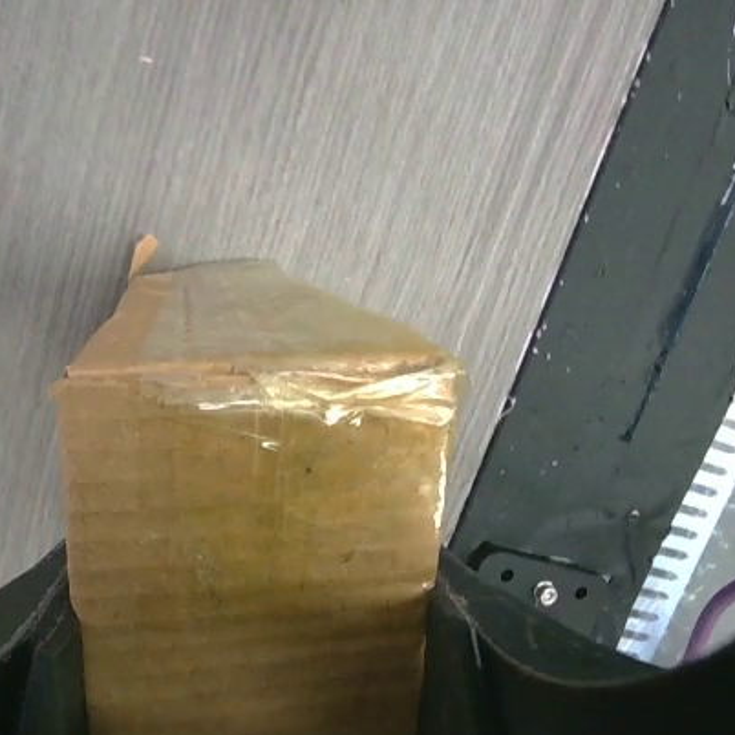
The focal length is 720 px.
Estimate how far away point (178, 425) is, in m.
0.09
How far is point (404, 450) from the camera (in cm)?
9.1
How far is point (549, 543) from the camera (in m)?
0.32
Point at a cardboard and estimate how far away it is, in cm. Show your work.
Location: (256, 425)
Endpoints: (70, 569), (434, 569)
Size in pixels = 434 - 70 = 364 px
True size ~ 4.8 cm
Depth = focal length * true size / size in pixels = 720 * 4.8 / 364 = 9.5 cm
